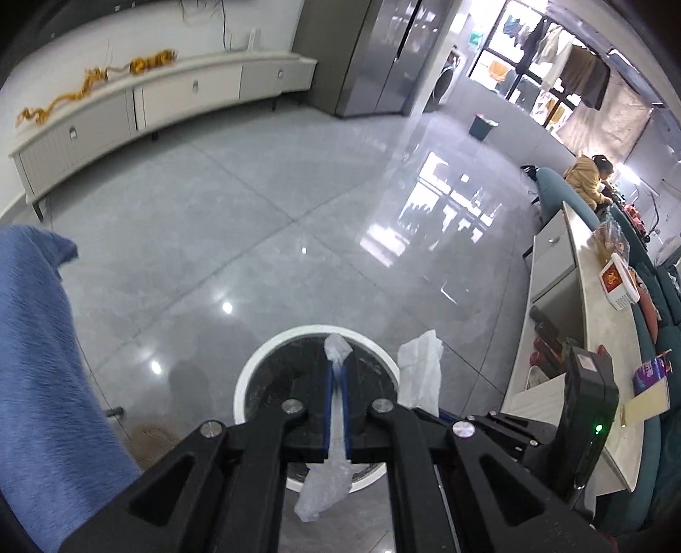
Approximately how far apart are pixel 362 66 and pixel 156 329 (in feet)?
5.555

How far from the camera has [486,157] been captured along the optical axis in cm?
207.7

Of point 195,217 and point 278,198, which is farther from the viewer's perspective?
point 278,198

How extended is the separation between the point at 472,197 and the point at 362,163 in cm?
71.7

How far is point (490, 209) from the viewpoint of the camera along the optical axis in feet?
4.499

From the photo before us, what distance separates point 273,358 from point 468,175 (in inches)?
71.04

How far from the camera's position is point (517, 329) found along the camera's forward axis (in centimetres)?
86.2

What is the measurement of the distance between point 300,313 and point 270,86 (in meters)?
1.377

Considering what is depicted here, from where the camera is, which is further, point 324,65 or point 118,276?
point 324,65

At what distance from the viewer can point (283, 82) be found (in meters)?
1.206

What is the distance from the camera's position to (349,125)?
147.7 cm

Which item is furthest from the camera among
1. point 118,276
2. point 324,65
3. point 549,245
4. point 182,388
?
point 324,65

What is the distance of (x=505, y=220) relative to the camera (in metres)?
1.372

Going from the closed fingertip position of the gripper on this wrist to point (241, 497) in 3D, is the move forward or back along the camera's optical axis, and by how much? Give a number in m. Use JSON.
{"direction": "back", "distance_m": 0.088}

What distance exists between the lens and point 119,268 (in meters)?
0.582

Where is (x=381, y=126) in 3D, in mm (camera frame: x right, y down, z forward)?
(311, -1166, 1628)

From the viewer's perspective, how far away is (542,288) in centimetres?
71.6

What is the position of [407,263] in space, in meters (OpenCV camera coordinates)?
(0.237, -0.081, 0.880)

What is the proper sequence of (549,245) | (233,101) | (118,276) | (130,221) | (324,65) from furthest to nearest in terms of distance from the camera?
(324,65), (233,101), (549,245), (130,221), (118,276)

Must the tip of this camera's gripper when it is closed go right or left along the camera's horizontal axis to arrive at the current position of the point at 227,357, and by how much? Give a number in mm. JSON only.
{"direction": "left", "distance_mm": 258}

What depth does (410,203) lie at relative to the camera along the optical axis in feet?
3.617

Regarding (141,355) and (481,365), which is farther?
(481,365)

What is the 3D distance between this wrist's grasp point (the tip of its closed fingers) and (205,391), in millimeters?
515

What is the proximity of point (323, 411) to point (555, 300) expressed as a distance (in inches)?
36.59

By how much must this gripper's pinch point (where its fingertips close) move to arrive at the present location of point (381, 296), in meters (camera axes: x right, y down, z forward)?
(0.129, -0.006, 0.643)

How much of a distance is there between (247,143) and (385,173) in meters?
0.696

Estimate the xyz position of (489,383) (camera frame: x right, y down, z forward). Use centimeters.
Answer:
(48.4, 30.8, 69.6)
